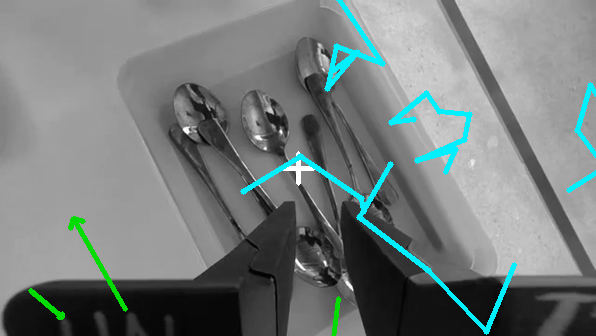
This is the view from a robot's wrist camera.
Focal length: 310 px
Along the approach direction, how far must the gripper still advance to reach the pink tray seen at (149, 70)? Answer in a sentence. Counting only the direction the gripper points, the pink tray seen at (149, 70) is ahead of the jaw tips by 0.124 meters.
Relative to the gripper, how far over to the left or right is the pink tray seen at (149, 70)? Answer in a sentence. The lateral move that lines the hand up with the pink tray seen at (149, 70) is 0.114 meters to the left.
